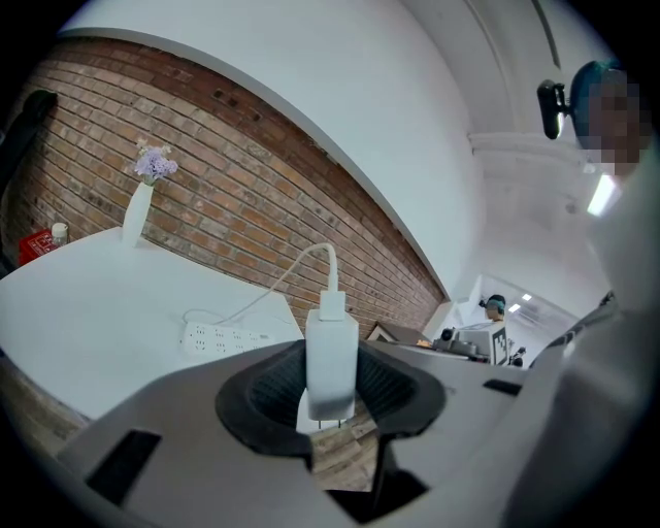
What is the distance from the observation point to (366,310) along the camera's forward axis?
1.219 metres

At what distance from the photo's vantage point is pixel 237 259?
0.621m

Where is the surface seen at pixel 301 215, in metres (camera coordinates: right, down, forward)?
(-0.130, -0.228, 0.699)

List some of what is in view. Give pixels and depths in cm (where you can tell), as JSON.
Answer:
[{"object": "white charger", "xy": [330, 360], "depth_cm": 8.6}, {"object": "white power strip", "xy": [228, 336], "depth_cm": 31.2}, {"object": "white table", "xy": [92, 310]}]

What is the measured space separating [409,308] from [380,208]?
51.30 inches

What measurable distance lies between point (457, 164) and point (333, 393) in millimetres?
1732

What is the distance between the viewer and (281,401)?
0.063 metres

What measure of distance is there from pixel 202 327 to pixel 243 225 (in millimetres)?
434

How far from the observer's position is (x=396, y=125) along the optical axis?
0.600 meters

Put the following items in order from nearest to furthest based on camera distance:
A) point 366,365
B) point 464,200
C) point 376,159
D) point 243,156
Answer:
point 366,365, point 243,156, point 376,159, point 464,200

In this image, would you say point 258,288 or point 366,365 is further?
point 258,288

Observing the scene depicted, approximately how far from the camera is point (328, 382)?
87mm

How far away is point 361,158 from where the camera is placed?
58.7cm

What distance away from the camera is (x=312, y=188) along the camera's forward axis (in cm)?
67.8

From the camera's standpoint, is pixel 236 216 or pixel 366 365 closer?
pixel 366 365

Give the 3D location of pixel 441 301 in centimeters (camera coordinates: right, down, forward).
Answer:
(190.4, 64.0, 227.6)

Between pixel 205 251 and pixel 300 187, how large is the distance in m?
0.491

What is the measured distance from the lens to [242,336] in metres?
0.336
